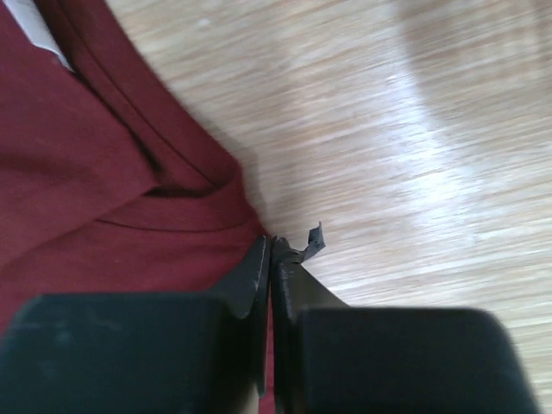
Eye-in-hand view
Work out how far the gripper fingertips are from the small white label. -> Approx. 122 mm
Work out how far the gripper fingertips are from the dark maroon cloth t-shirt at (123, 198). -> Approx. 67 mm
